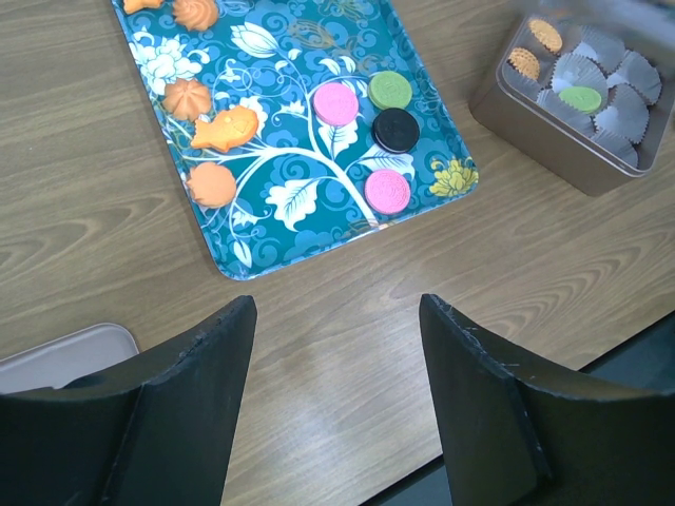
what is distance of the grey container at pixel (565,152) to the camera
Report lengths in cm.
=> 41 cm.
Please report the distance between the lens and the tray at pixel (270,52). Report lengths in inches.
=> 16 in.
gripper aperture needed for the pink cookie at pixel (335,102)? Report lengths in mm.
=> 43 mm.
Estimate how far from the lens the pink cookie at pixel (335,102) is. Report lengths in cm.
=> 40 cm.
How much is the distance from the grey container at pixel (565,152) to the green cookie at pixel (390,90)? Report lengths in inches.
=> 7 in.
